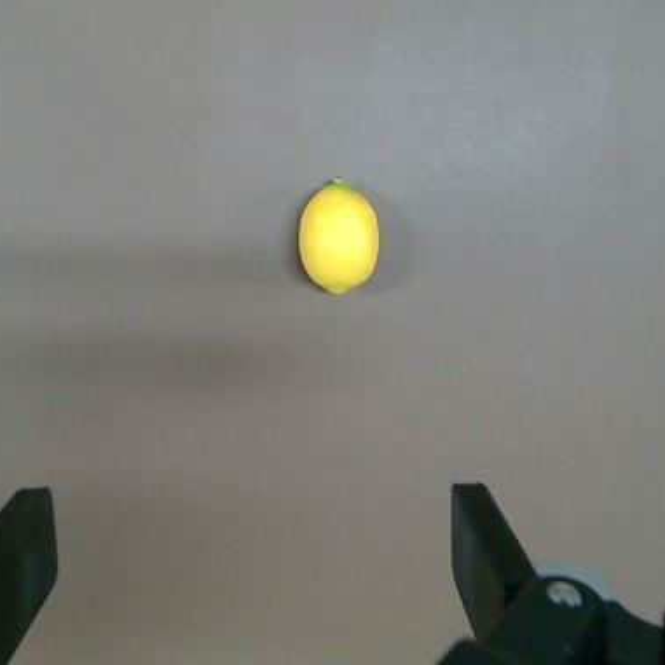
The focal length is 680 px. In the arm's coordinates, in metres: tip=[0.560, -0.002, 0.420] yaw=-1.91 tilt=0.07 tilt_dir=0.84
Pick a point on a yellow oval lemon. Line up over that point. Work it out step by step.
Yellow oval lemon: at (339, 236)
Going straight down, the gripper lands at: (310, 280)
Gap right in the image ≈ 0.024 m
Gap up in the image ≈ 0.037 m
Image right, in the arm's axes = (cos(yaw), sin(yaw)) = (cos(-1.91), sin(-1.91)) = (-0.333, -0.943)
Image up, in the arm's axes = (-sin(yaw), cos(yaw)) = (0.943, -0.333)
Move = gap right × image right + gap up × image up = 0.024 × (-0.333, -0.943) + 0.037 × (0.943, -0.333) = (0.027, -0.035) m
Target = tip + move = (0.560, -0.002) + (0.027, -0.035) = (0.587, -0.037) m
Length of the move = √(0.027² + (-0.035)²) = 0.044 m
Lined up to begin with (within 0.02 m)? 0.044 ≥ 0.02, so no
